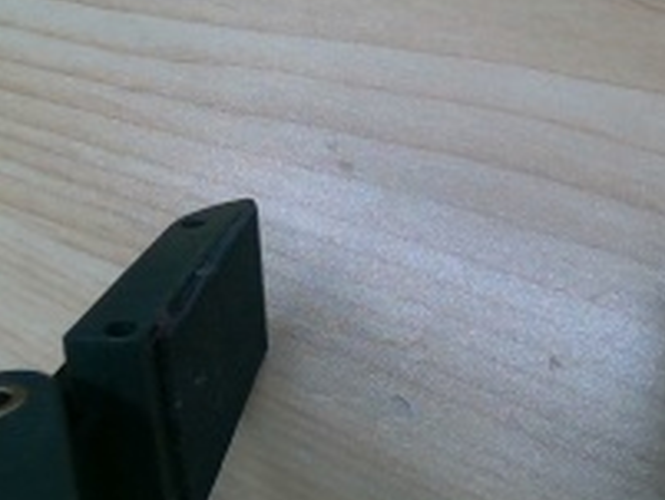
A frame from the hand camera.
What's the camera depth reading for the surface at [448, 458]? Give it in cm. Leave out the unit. 10
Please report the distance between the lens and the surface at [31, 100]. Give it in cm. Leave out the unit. 13
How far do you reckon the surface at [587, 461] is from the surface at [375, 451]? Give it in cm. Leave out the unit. 3
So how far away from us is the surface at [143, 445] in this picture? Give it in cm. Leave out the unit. 7
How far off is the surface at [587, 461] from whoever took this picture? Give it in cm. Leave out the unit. 9
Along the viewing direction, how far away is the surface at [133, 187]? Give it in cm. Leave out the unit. 12
